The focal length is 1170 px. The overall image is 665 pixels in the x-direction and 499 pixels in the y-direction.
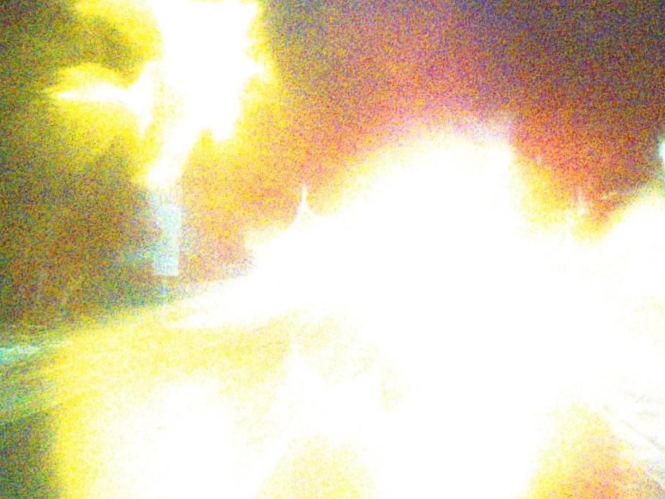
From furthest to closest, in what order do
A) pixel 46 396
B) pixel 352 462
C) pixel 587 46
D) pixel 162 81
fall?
pixel 587 46, pixel 162 81, pixel 46 396, pixel 352 462

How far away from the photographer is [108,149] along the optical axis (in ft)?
97.9

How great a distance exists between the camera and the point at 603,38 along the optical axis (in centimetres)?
4876

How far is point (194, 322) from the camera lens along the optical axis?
103ft

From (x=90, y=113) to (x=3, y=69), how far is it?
158 inches

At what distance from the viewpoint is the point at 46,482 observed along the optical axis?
8.96m

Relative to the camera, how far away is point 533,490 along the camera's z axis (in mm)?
8431

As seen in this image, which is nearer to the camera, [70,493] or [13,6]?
[70,493]

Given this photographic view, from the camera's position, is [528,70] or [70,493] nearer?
[70,493]

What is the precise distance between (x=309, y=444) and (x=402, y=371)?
4.81 meters

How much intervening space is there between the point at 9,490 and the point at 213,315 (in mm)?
26200

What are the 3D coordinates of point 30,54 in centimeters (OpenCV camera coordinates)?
(-581, -359, 2349)

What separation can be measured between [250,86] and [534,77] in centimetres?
2476

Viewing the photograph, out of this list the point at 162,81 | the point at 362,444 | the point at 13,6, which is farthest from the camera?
the point at 162,81

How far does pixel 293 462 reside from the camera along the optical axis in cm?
971

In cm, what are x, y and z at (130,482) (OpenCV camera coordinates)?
(-145, 161, 865)

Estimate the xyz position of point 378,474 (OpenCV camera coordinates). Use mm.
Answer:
(350, 1634, 8910)

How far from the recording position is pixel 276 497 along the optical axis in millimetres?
8073

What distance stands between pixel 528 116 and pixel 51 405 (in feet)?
125

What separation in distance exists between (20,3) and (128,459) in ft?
65.5

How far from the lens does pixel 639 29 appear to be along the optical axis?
4990 centimetres

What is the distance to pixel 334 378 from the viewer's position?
1617 cm

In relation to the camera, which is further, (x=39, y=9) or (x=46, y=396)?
(x=39, y=9)
